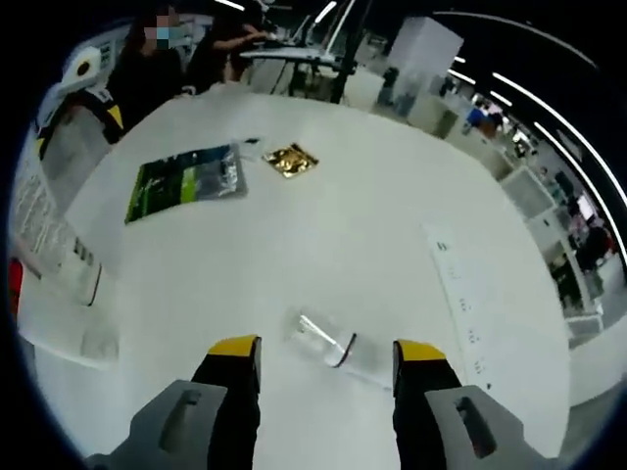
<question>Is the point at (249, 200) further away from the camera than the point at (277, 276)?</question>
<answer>Yes.</answer>
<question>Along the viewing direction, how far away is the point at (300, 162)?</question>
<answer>27.7 cm.</answer>
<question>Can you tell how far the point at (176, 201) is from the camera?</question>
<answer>18.5 cm.</answer>
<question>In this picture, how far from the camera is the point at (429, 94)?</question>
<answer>241.9 cm.</answer>
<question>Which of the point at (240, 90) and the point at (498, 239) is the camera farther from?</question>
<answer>The point at (240, 90).</answer>
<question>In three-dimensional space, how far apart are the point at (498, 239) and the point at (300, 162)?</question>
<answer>42.2 cm.</answer>
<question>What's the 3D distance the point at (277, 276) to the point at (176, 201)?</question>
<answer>14.8 cm.</answer>
